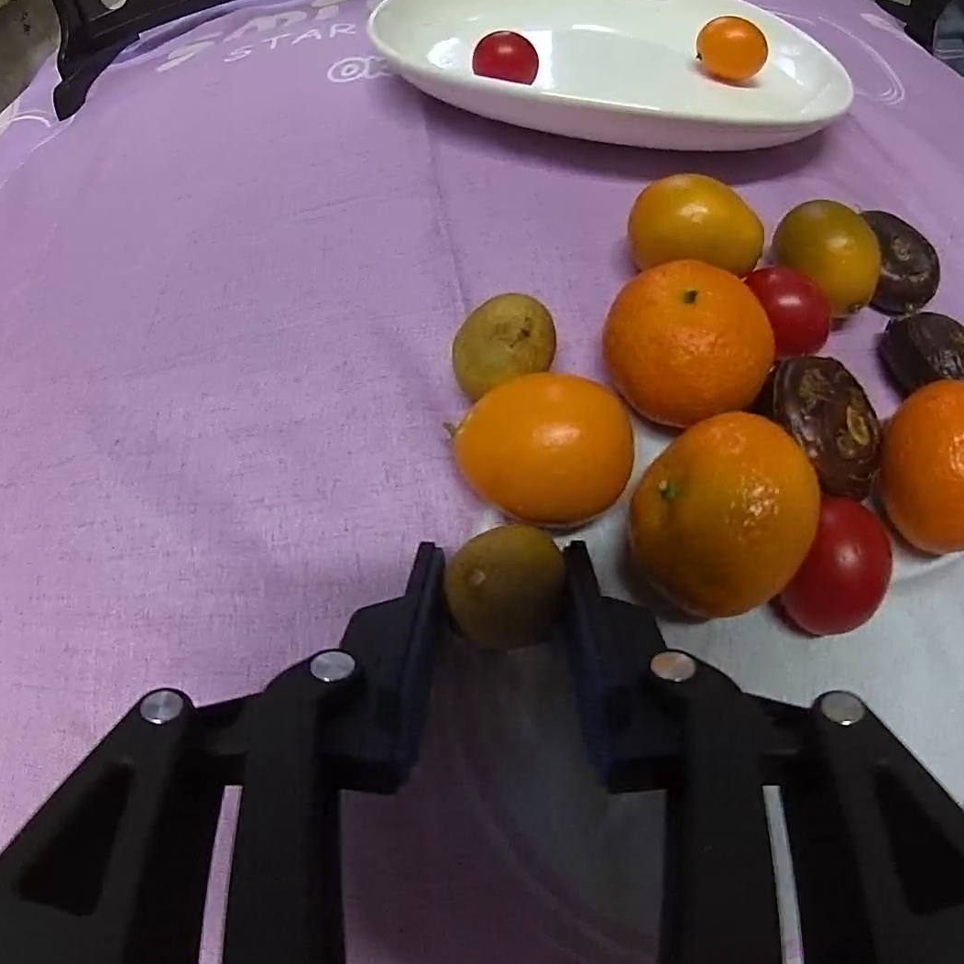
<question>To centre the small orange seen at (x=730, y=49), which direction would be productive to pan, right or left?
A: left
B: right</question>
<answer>B</answer>
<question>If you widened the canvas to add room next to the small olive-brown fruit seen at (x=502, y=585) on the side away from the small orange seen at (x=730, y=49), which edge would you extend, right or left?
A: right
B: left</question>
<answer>B</answer>
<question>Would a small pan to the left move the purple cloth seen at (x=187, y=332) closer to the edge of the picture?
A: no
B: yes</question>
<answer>A</answer>
